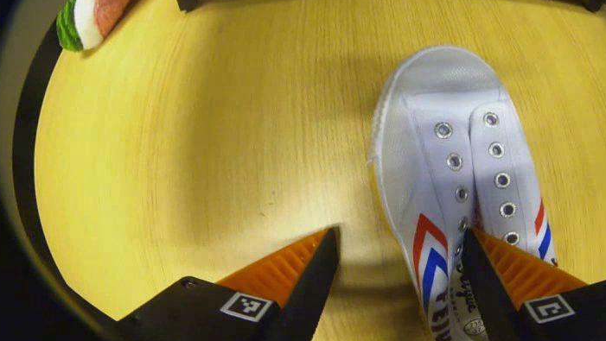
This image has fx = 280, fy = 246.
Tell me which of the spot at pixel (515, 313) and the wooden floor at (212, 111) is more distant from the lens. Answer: the wooden floor at (212, 111)
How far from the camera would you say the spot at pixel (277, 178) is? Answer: 0.176 m
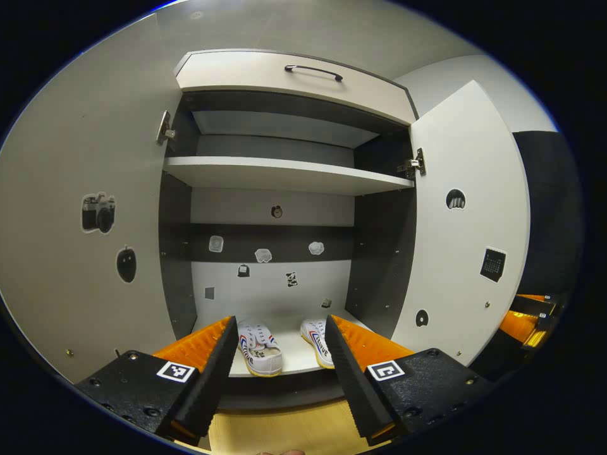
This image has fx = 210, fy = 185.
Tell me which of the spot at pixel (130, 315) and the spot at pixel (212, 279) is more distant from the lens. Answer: the spot at pixel (212, 279)
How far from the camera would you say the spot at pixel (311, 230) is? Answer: 0.560 m
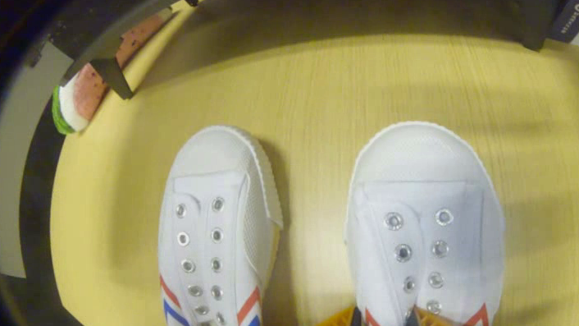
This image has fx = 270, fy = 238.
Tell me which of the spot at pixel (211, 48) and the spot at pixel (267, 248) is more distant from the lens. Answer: the spot at pixel (211, 48)
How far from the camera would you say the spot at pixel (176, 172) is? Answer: 0.171 m
